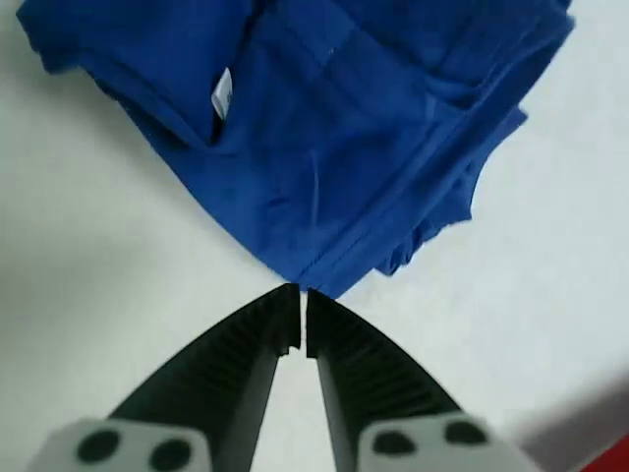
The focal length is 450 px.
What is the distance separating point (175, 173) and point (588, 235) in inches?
7.53

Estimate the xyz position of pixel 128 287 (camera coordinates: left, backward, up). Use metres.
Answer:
(0.078, -0.193, -0.025)

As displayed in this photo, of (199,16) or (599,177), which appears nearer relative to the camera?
(199,16)

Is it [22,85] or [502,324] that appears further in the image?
[502,324]

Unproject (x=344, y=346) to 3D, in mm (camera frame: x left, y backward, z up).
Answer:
(-8, -105, -27)

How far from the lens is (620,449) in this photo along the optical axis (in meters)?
0.203

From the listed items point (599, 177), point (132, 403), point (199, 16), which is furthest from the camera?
point (599, 177)

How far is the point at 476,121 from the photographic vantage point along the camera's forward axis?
0.611 feet

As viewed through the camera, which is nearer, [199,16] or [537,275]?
[199,16]

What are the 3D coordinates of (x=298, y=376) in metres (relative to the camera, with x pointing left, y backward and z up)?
(0.005, -0.207, -0.067)

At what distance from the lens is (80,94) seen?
18.0cm

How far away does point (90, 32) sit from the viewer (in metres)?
0.165

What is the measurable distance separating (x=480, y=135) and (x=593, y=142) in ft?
0.207

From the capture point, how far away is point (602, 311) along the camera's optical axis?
220mm

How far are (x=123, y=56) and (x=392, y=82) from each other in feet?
0.339

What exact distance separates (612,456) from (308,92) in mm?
212

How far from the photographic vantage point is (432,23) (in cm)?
18.1

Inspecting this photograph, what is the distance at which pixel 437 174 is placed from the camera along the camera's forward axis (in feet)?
0.614

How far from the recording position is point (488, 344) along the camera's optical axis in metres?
0.215

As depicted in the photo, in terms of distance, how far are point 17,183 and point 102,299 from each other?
0.058 m

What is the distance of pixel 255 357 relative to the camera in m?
0.100

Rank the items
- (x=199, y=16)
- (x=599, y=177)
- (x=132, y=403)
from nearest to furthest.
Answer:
(x=132, y=403), (x=199, y=16), (x=599, y=177)

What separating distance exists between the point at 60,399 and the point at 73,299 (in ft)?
0.151
